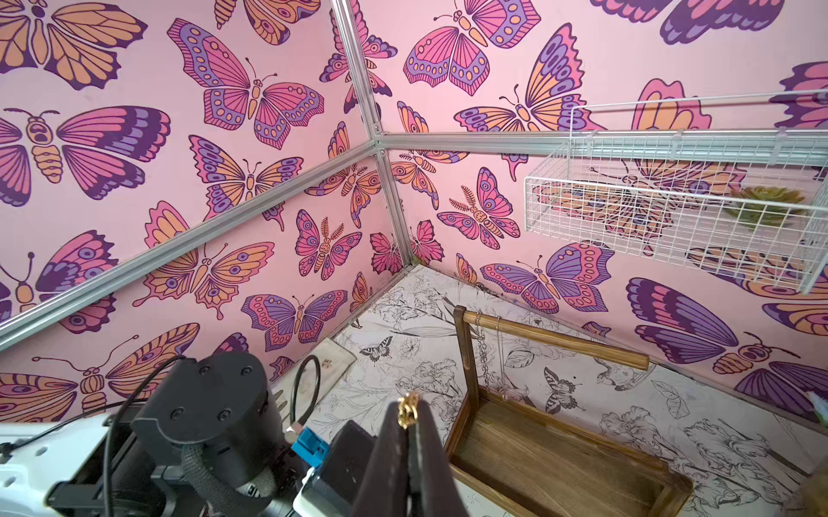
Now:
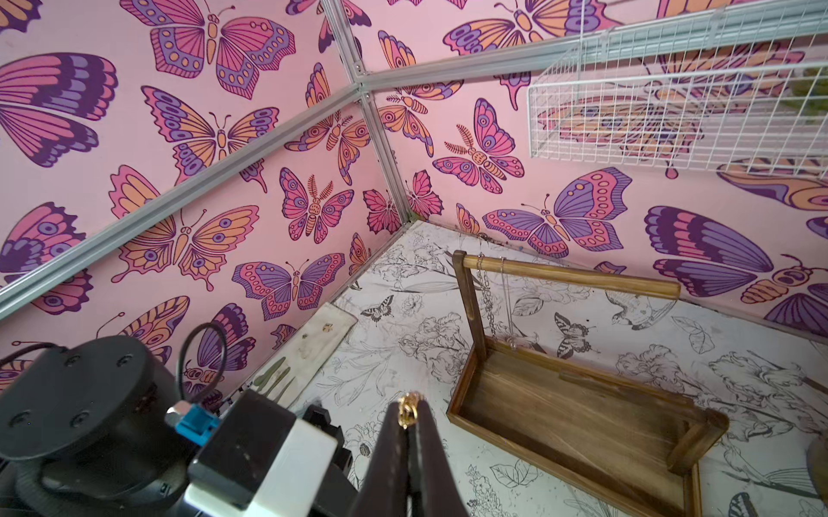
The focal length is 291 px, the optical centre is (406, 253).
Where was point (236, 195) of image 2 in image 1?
[256, 232]
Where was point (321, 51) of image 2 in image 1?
[345, 112]
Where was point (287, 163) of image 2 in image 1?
[305, 205]
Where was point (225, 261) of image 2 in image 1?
[237, 292]
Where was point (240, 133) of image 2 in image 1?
[267, 178]
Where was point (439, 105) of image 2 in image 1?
[447, 167]
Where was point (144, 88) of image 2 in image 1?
[191, 137]
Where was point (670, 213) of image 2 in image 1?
[648, 284]
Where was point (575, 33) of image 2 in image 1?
[566, 129]
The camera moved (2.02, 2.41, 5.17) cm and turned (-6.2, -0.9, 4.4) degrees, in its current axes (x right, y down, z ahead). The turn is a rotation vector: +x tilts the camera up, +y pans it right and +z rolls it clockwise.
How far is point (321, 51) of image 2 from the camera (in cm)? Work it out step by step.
In image 1: (345, 112)
Lens distortion: small, but non-square pixels can throw off triangulation
Estimated depth ≈ 68.0 cm
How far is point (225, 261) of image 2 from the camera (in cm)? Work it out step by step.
In image 1: (237, 292)
Lens distortion: small
Corrected for the turn = (237, 292) rotated by (6.2, 0.9, -4.4) degrees = (247, 272)
Disparity in x = 247 − 225 = 22 px
Pixels from centre = 247 − 406 = -159 px
Depth = (focal length × move right − pixels from centre × move ahead) / disparity = (291 × 2.02 − (-159) × 5.17) / 22 = (587.82 − (-822.03)) / 22 = 1409.85 / 22 = 64.1 cm
